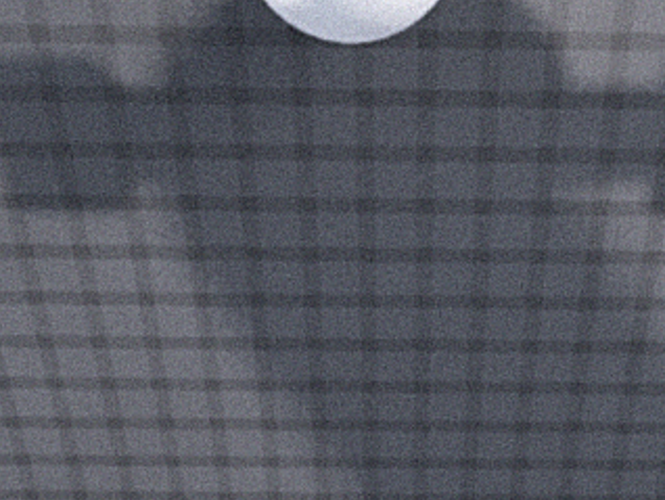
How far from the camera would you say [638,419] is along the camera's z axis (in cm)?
25.0

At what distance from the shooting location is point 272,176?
0.217 m

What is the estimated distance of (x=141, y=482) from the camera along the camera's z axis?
27.9cm

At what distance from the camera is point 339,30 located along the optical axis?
157mm

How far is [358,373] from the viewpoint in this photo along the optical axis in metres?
0.249

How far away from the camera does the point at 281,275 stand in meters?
0.233
